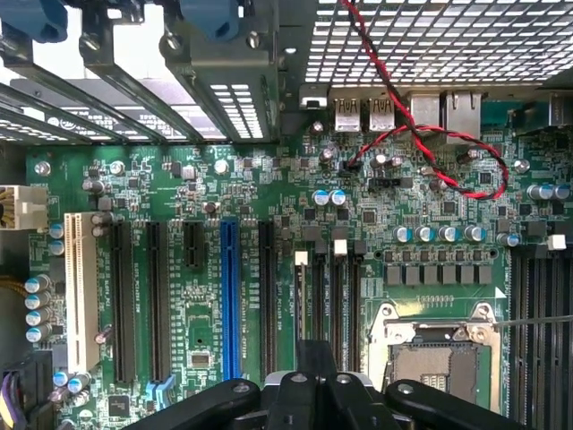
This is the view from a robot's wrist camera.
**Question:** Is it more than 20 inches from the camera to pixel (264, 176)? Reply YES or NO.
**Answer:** NO.

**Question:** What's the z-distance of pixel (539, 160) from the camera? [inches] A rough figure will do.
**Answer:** 8 inches.

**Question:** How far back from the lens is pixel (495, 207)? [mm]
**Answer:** 202 millimetres.

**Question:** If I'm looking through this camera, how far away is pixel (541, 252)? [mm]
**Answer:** 182 millimetres.

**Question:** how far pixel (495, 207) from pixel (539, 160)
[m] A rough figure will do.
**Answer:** 0.04 metres.

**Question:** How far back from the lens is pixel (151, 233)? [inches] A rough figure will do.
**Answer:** 8 inches.

